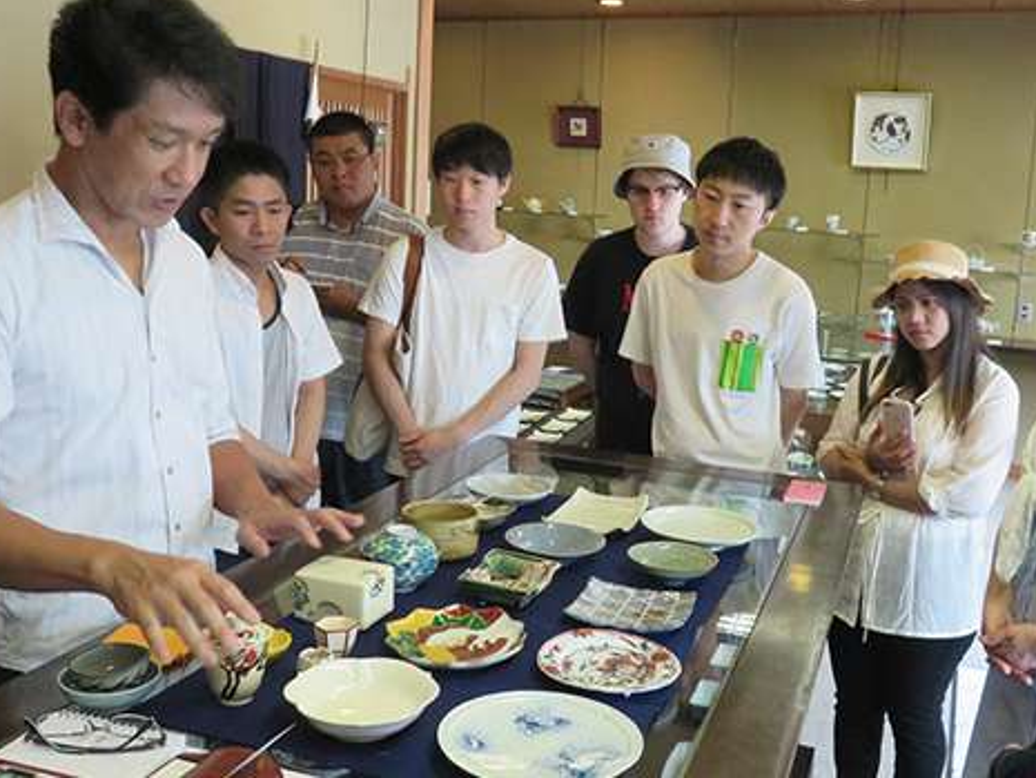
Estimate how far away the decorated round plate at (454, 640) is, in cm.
120.4
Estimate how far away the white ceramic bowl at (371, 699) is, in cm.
105.0
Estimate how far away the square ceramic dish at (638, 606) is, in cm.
133.2
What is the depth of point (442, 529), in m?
1.486
